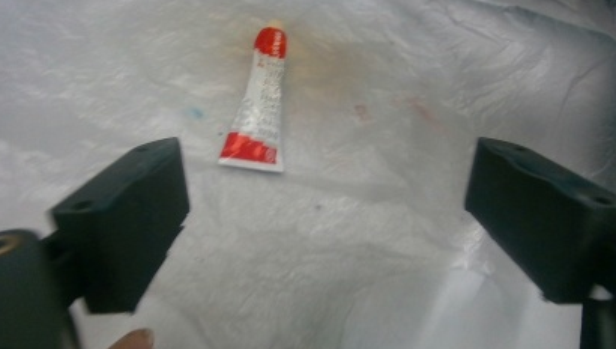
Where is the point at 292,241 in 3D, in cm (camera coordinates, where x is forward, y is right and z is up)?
(15.4, -0.7, -3.2)

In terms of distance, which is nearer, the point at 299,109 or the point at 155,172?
the point at 155,172

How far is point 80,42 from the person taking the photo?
212mm

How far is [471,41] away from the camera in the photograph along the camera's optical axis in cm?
30.7

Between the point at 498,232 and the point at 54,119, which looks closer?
the point at 498,232

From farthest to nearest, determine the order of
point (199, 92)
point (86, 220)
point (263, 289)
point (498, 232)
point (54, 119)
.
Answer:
point (199, 92) → point (54, 119) → point (263, 289) → point (498, 232) → point (86, 220)

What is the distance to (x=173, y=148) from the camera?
91 mm

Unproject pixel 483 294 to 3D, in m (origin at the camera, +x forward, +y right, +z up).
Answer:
(0.153, 0.083, -0.057)

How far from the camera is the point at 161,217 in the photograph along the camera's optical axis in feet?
0.267

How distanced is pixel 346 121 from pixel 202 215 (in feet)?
0.353

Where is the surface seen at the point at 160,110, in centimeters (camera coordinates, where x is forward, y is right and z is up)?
(18.8, -8.5, 3.7)

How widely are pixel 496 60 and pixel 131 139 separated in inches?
11.90

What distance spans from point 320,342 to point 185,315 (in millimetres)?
55

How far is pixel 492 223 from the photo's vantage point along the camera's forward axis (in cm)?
8.7

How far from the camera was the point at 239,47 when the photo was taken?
239mm

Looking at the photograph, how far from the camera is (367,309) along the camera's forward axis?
14.1 centimetres

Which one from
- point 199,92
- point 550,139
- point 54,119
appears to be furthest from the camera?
point 550,139

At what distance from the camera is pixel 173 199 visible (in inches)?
3.46

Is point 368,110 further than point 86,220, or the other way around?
point 368,110

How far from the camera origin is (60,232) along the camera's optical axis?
0.061 metres

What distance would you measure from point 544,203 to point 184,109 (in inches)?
7.07

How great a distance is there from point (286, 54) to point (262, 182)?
0.118 meters

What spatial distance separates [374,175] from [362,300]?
0.071 m
